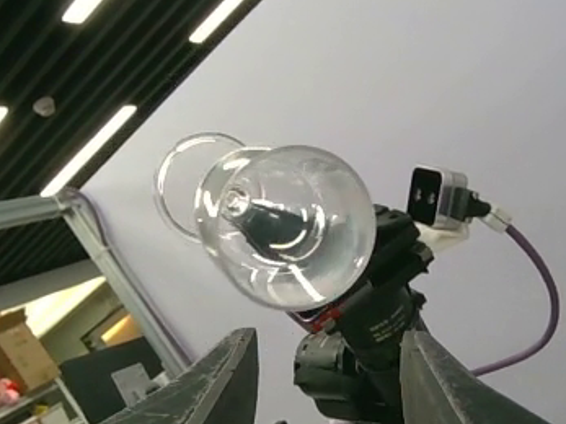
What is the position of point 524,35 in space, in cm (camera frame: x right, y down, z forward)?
(28.9, -21.1, 76.1)

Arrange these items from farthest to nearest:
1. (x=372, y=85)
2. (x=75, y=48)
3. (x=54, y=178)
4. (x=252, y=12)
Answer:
(x=54, y=178) > (x=75, y=48) > (x=252, y=12) > (x=372, y=85)

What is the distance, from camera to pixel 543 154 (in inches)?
30.34

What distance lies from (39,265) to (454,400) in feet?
15.515

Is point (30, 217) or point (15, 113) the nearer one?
point (30, 217)

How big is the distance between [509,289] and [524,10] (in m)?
0.345

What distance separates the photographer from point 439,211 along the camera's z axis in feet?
1.468

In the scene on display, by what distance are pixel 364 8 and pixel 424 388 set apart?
0.799m

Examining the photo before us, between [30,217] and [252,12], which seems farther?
[30,217]

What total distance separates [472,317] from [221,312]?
39.7 cm

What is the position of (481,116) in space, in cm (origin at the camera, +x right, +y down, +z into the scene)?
(25.0, -11.9, 79.8)

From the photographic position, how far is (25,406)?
391.0cm

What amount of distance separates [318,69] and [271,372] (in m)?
0.464

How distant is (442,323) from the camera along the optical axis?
862mm

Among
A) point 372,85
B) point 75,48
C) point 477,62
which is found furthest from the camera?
point 75,48

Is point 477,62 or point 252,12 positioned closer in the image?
point 477,62

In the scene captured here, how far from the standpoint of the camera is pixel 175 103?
995mm

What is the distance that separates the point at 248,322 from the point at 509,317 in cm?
39.9

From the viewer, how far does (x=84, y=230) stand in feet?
3.551

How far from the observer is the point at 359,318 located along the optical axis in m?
0.414

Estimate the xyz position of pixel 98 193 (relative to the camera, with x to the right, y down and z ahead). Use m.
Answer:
(-0.301, -0.029, 1.091)

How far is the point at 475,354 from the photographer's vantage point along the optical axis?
2.790 ft

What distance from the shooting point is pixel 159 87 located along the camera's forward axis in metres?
3.585
